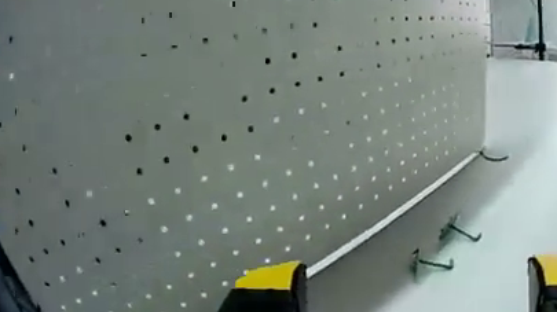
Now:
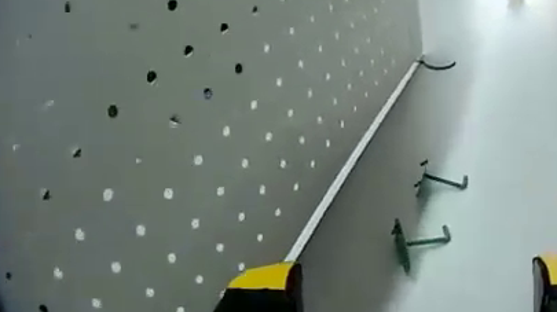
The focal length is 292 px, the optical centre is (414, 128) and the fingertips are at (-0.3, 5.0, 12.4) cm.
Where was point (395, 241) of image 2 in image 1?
[411, 260]
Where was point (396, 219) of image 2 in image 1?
[417, 249]
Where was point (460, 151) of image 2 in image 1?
[485, 217]
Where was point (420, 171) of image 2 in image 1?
[449, 220]
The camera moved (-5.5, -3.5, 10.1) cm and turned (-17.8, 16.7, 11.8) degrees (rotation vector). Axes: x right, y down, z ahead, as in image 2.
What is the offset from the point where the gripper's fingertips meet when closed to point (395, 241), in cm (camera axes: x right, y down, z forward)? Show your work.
In image 1: (411, 260)
Lens distortion: too large to triangulate
Depth ≈ 22.1 cm
Right of the camera ≈ -1.5 cm
Down from the camera ≈ 9.0 cm
Offset = (right, down, depth) − fingertips = (-1.5, 9.0, 22.1) − (-0.3, 5.0, 12.4) = (-1.2, 4.0, 9.7) cm
Is that point where the fingertips would close? no
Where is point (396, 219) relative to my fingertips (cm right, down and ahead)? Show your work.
In image 1: (417, 249)
Lens distortion: small
Corrected for the turn = (417, 249) rotated by (17.8, -16.7, -11.8) degrees = (348, 160)
Disparity in y = 160 − 219 = -59 px
Pixels from centre = 160 − 128 = 32 px
Depth = (focal length × move down − pixels from centre × move ahead) / disparity = (292 × (-3.5) − 32 × 10.1) / (-59) = (-1022 − 323.2) / (-59) = -1345.2 / (-59) = 22.8 cm
Right of the camera ≈ -1.5 cm
Down from the camera ≈ 7.3 cm
Offset = (right, down, depth) − fingertips = (-1.5, 7.3, 22.8) − (-0.3, 5.0, 12.4) = (-1.2, 2.3, 10.4) cm
Is that point where the fingertips would close? no
